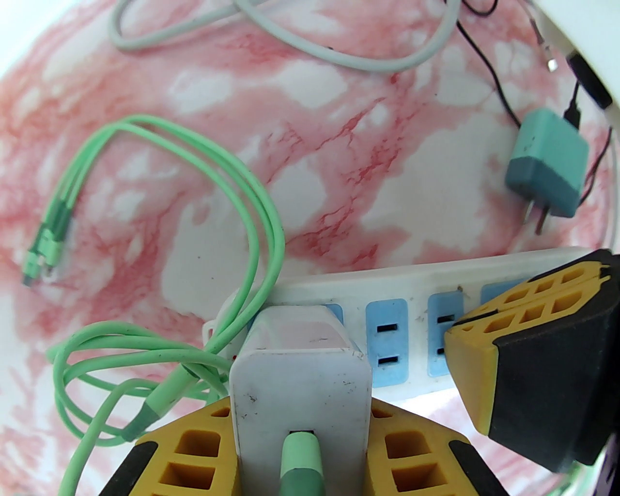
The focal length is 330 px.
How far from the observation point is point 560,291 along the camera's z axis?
7.3 centimetres

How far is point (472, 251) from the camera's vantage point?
14.2 centimetres

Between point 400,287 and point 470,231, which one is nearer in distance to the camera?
point 400,287

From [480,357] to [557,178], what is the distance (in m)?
0.103

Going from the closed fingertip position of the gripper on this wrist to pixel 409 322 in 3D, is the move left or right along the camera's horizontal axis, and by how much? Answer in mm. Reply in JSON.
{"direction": "right", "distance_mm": 45}

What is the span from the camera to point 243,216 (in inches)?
5.52

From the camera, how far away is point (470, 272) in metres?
0.113

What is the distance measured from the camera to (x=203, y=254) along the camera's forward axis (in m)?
0.141

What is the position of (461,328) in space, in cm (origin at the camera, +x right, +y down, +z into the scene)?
(5.6, 2.7, 10.1)

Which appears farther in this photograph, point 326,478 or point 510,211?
point 510,211

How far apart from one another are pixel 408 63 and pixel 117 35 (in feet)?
0.545

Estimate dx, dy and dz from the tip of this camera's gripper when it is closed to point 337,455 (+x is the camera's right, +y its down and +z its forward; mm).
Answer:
(13, -1, -32)

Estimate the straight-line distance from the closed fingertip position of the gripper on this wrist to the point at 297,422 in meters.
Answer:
0.035

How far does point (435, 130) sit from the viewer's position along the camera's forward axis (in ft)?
0.464

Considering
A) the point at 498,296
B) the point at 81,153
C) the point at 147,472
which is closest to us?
the point at 147,472

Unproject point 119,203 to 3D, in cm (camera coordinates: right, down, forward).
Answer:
(-8.8, -2.2, 14.0)

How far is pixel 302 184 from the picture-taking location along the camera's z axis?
14.1 cm

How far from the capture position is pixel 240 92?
14.0 cm

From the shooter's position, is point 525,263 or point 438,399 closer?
point 525,263

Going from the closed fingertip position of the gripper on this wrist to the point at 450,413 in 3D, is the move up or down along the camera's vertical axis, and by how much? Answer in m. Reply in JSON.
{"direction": "down", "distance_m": 0.041}

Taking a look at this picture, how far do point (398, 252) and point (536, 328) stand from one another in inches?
3.22

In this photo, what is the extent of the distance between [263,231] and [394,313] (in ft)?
0.211

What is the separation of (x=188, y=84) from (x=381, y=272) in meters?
0.126

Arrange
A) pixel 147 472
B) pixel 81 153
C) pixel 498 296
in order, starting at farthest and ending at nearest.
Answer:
1. pixel 81 153
2. pixel 498 296
3. pixel 147 472

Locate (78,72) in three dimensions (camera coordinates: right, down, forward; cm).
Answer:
(-13.7, -10.8, 13.9)

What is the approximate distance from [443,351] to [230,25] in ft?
0.610

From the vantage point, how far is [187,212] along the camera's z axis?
140 millimetres
